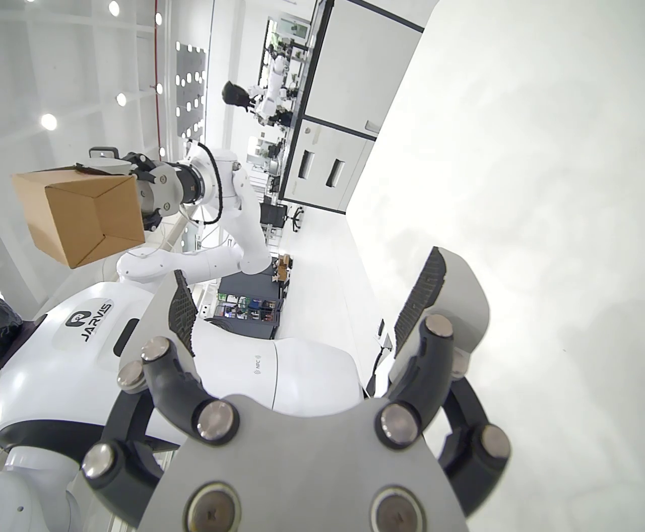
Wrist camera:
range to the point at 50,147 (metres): 3.8
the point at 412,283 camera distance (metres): 0.4
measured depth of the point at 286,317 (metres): 4.6
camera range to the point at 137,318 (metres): 0.4
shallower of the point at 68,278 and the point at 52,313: point at 52,313
